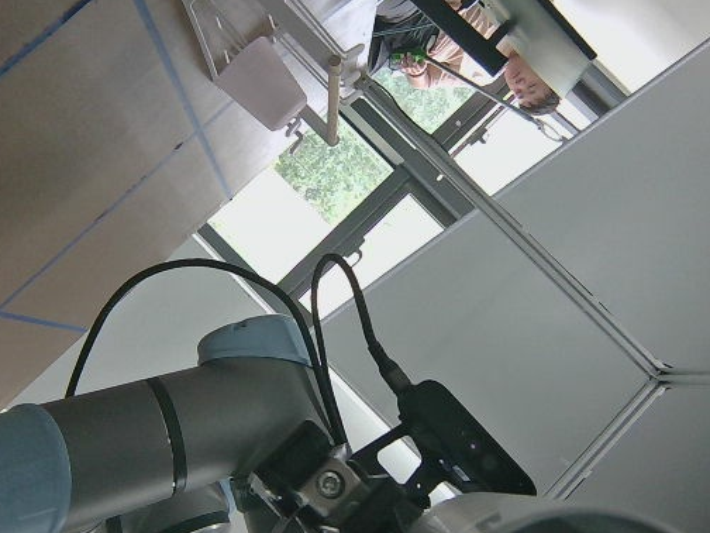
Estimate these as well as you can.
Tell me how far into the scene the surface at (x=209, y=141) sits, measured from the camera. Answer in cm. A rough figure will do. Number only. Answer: 107
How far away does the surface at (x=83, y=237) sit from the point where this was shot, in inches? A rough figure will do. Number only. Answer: 38
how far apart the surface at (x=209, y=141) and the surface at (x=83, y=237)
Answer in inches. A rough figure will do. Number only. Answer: 10
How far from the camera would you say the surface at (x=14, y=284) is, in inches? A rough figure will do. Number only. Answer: 36
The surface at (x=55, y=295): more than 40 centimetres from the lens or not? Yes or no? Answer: Yes
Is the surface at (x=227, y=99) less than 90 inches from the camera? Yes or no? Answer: Yes
